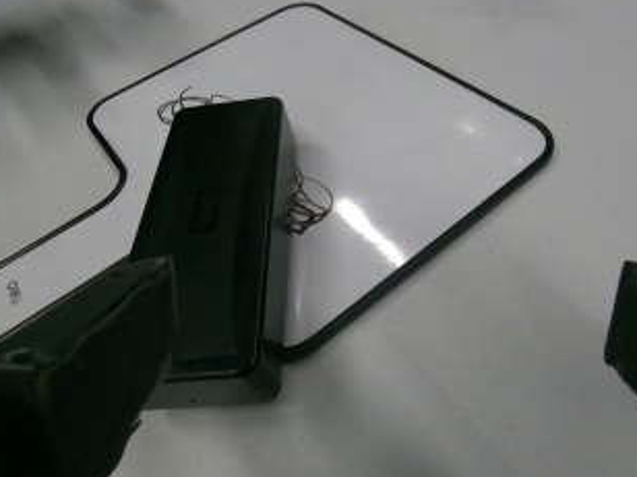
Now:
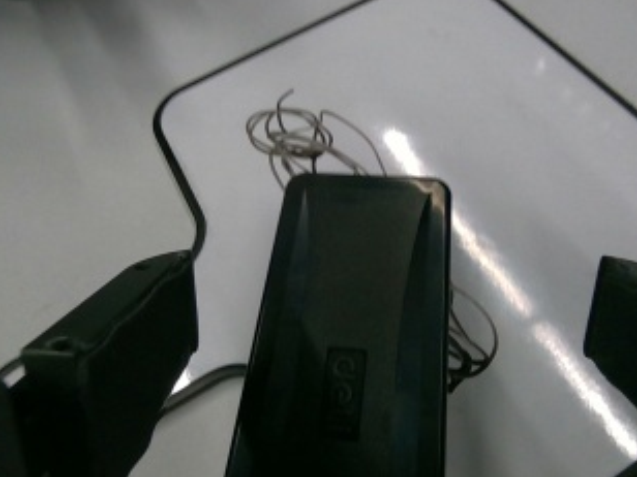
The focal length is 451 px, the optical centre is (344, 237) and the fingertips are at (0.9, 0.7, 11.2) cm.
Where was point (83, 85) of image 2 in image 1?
[31, 108]
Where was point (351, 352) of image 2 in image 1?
[213, 191]
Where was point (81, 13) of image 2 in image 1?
[31, 64]
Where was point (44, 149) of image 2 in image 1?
out of view
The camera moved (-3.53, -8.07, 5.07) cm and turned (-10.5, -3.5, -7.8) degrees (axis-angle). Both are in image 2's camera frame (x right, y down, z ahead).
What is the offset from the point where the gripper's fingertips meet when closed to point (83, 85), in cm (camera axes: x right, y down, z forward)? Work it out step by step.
Match in image 1: (31, 108)
Lens distortion: small
With the camera's turn undone = (31, 108) rotated by (10.5, 3.5, 7.8) degrees = (74, -23)
Shift in y = -23 - 85 = -108 px
Pixels from centre = -23 - 237 = -260 px
Depth = (focal length * move down - pixels from centre * move ahead) / shift = (451 * (-8.07) - (-260) * 5.07) / (-108) = (-3639.57 - (-1318.2)) / (-108) = -2321.37 / (-108) = 21.5 cm
Right of the camera ≈ -12.6 cm
Down from the camera ≈ -7.3 cm
From the fingertips = (right, down, depth) - fingertips = (-12.6, -7.3, 21.5) - (0.9, 0.7, 11.2) = (-13.5, -8.0, 10.3) cm
Is that point where the fingertips would close? no
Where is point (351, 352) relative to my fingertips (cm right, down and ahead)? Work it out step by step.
Match in image 1: (213, 191)
Lens distortion: small
With the camera's turn undone = (213, 191) rotated by (10.5, 3.5, 7.8) degrees = (251, 90)
Shift in y = 90 - 352 = -262 px
Pixels from centre = 90 - 237 = -147 px
Depth = (focal length * move down - pixels from centre * move ahead) / shift = (451 * (-8.07) - (-147) * 5.07) / (-262) = (-3639.57 - (-745.29)) / (-262) = -2894.28 / (-262) = 11.0 cm
Right of the camera = (x - centre x) * depth / focal length = (351 - 344) * 11.0 / 451 = 0.2 cm
Down from the camera = (y - centre y) * depth / focal length = (352 - 237) * 11.0 / 451 = 2.8 cm
From the fingertips = (right, down, depth) - fingertips = (0.2, 2.8, 11.0) - (0.9, 0.7, 11.2) = (-0.7, 2.1, -0.2) cm
Is that point where the fingertips would close? no
